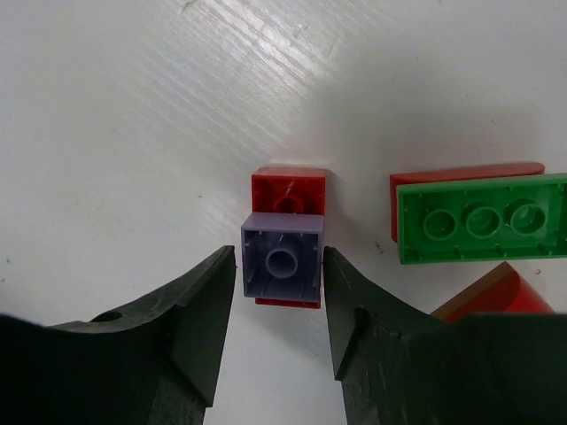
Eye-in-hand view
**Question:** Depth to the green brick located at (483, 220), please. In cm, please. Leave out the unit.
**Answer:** 13.7

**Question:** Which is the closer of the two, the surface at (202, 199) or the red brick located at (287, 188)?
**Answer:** red brick located at (287, 188)

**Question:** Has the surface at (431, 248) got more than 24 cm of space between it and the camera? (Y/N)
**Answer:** N

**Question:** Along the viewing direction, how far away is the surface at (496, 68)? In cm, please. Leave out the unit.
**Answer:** 14.3

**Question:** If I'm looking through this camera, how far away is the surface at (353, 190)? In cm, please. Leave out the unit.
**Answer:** 16.7

